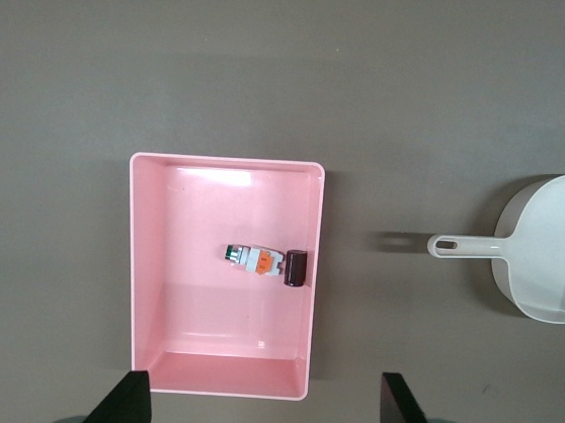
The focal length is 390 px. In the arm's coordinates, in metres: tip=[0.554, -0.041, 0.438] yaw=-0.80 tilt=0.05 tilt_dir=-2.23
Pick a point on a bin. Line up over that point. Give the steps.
Bin: pixel (150, 284)
Where the gripper would land: (281, 247)
Gap right in the picture ≈ -0.189 m
Gap up in the picture ≈ -0.044 m
Picture right, in the arm's axes = (cos(yaw), sin(yaw)) = (cos(-0.80), sin(-0.80)) = (0.697, -0.717)
Picture up, in the arm's axes = (-sin(yaw), cos(yaw)) = (0.717, 0.697)
Move = gap right · picture right + gap up · picture up = -0.189 · (0.697, -0.717) + (-0.044) · (0.717, 0.697) = (-0.163, 0.105) m
New position = tip + move = (0.554, -0.041) + (-0.163, 0.105) = (0.391, 0.064) m
Distance to move = √((-0.163)² + 0.105²) = 0.194 m
Lined up to begin with (within 0.02 m)? 0.194 ≥ 0.02, so no
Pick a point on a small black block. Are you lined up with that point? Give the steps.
Small black block: pixel (295, 267)
Where the gripper would land: (281, 247)
Gap right in the picture ≈ 0.020 m
Gap up in the picture ≈ -0.027 m
Picture right, in the arm's axes = (cos(yaw), sin(yaw)) = (cos(-0.80), sin(-0.80)) = (0.697, -0.717)
Picture up, in the arm's axes = (-sin(yaw), cos(yaw)) = (0.717, 0.697)
Move = gap right · picture right + gap up · picture up = 0.020 · (0.697, -0.717) + (-0.027) · (0.717, 0.697) = (-0.005, -0.033) m
New position = tip + move = (0.554, -0.041) + (-0.005, -0.033) = (0.549, -0.074) m
Distance to move = √((-0.005)² + (-0.033)²) = 0.033 m
Lined up (within 0.02 m)? 0.033 ≥ 0.02, so no
